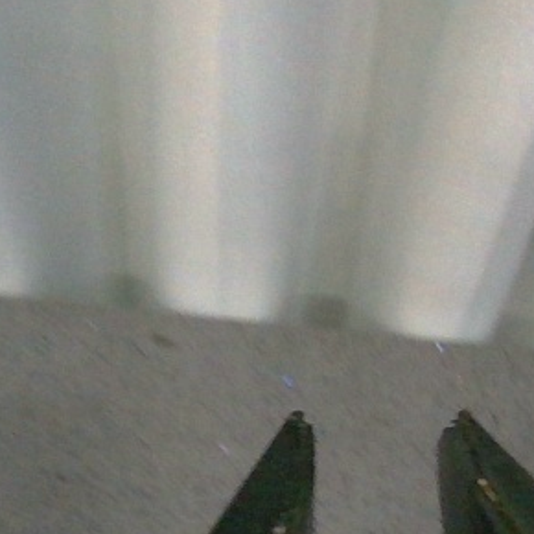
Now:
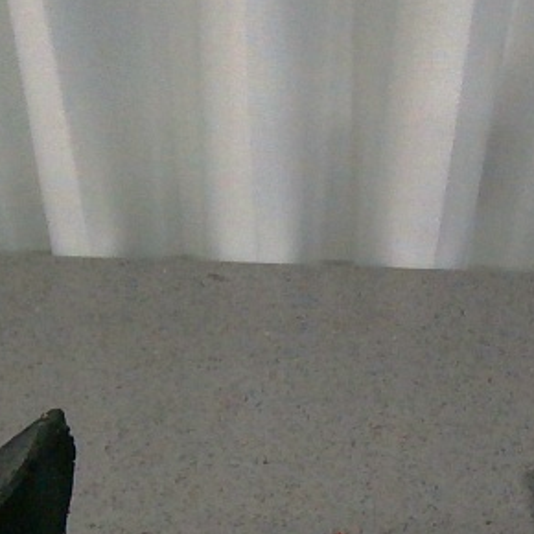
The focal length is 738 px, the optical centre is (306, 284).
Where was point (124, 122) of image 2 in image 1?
[35, 117]
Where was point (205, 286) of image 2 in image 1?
[143, 355]
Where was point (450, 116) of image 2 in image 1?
[511, 153]
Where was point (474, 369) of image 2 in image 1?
hidden
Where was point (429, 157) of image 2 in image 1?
[473, 204]
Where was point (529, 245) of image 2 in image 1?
out of view
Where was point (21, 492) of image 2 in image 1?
on the gripper
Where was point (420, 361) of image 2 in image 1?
[440, 510]
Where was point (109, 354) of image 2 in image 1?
out of view
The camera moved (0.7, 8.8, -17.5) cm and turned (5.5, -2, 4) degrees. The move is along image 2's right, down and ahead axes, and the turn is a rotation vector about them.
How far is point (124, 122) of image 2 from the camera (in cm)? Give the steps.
Same point in image 1: (35, 117)
Lens distortion: small
With the camera's turn undone = (35, 117) rotated by (-5.5, 2, -4) degrees = (60, 209)
Parallax in y = 209 - 122 = 87 px
Pixels from centre = 209 - 284 = -75 px
Depth = (focal length · move down - pixels from centre · move ahead) / parallax = (738 · 8.8 - (-75) · (-17.5)) / 87 = (6494.4 - 1312.5) / 87 = 5181.9 / 87 = 59.6 cm
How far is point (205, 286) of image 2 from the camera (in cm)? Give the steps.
Same point in image 1: (143, 355)
Lens distortion: small
With the camera's turn undone = (143, 355) rotated by (-5.5, 2, -4) degrees = (175, 437)
Parallax in y = 437 - 286 = 151 px
Pixels from centre = 437 - 284 = 153 px
Depth = (focal length · move down - pixels from centre · move ahead) / parallax = (738 · 8.8 - 153 · (-17.5)) / 151 = (6494.4 - (-2677.5)) / 151 = 9171.9 / 151 = 60.7 cm
